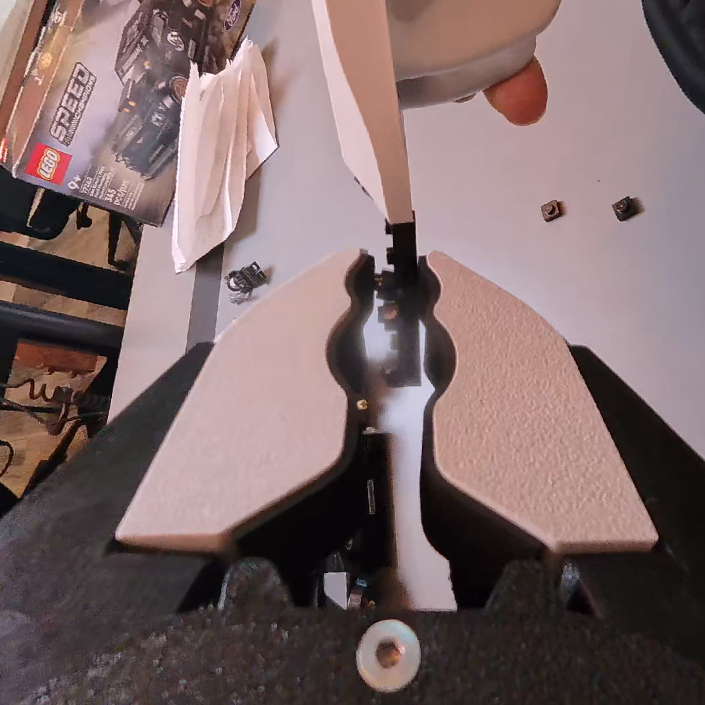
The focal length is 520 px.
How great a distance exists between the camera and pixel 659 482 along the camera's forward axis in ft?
0.227

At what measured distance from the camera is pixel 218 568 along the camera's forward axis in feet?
0.218

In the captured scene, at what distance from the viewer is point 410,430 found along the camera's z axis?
0.280m

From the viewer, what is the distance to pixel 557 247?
0.765 feet

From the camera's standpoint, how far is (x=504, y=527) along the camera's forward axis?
66 millimetres

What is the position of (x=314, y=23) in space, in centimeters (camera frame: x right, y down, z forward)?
(-3.1, -29.5, 43.6)

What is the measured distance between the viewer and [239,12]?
20.78 inches

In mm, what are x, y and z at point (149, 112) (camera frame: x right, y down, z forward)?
(-199, -246, 520)

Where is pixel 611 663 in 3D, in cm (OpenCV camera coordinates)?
(2.5, 2.8, 5.0)

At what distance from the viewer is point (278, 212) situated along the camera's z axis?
41.8cm

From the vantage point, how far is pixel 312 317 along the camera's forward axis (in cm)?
10.1

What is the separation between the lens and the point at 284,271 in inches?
15.56
